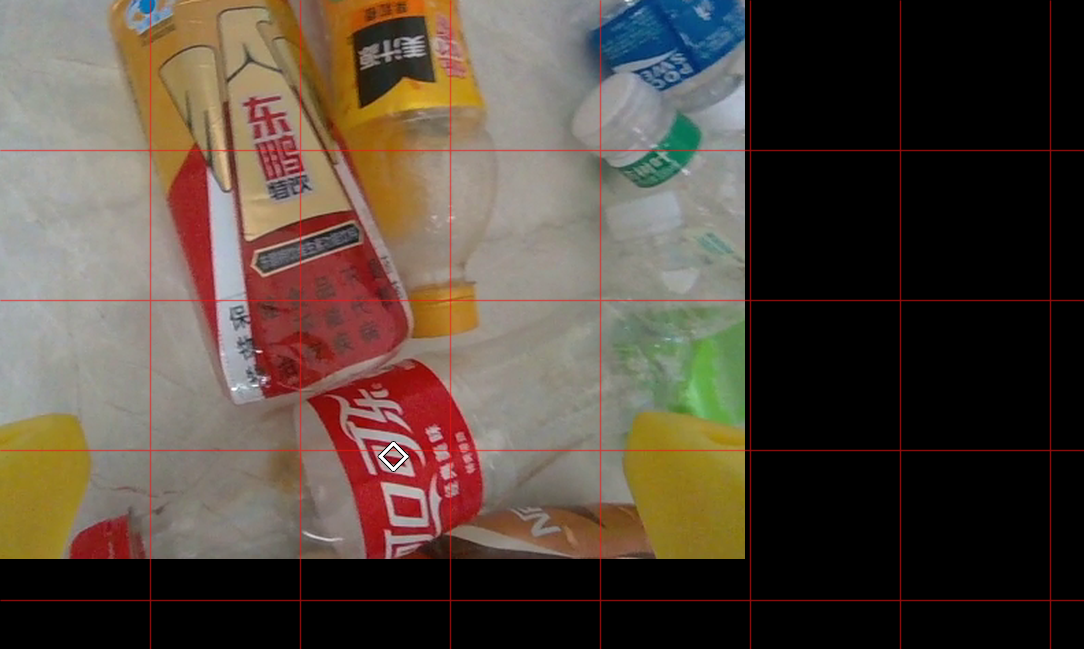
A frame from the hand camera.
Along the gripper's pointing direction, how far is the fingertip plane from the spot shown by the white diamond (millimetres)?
54
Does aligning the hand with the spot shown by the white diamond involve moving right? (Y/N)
Y
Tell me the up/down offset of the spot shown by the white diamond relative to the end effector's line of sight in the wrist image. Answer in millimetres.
64 down
